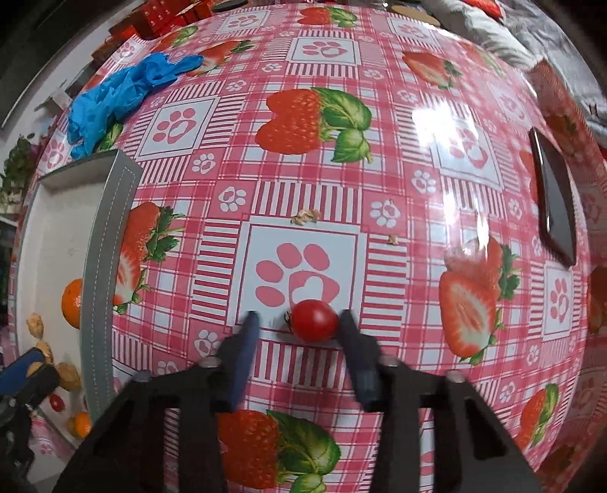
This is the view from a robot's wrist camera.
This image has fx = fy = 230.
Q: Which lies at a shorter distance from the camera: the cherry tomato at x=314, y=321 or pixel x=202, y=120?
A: That's the cherry tomato at x=314, y=321.
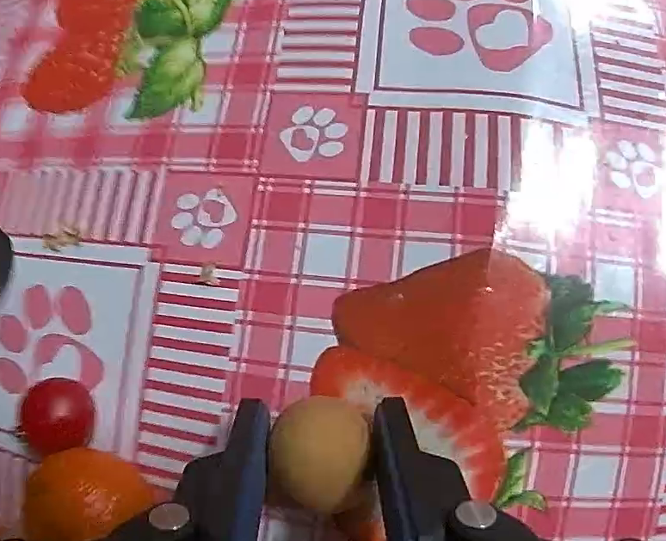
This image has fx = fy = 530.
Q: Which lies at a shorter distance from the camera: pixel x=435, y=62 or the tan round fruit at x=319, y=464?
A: That's the tan round fruit at x=319, y=464.
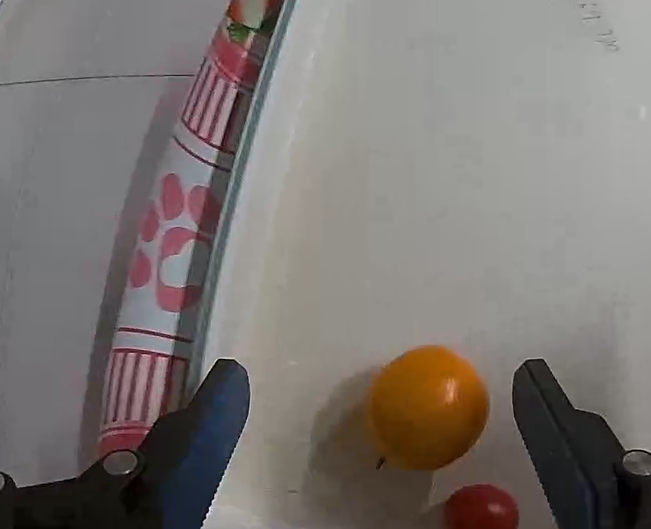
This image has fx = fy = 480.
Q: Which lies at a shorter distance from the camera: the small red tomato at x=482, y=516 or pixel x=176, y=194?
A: That's the small red tomato at x=482, y=516.
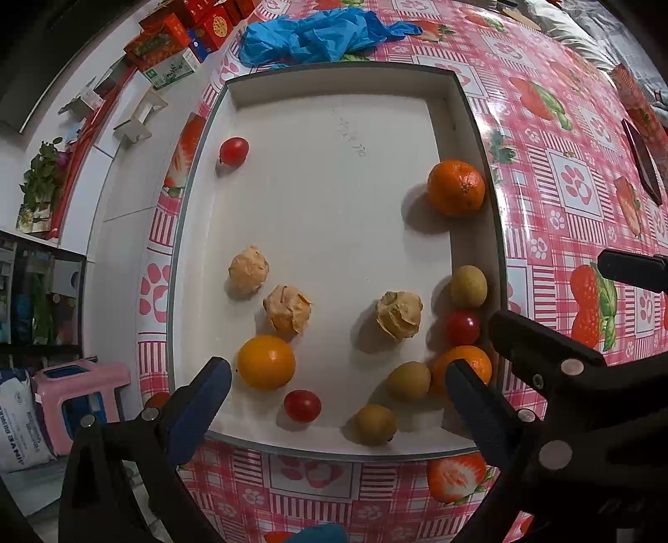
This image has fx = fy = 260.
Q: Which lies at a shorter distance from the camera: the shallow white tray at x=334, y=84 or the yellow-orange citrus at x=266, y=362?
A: That's the yellow-orange citrus.
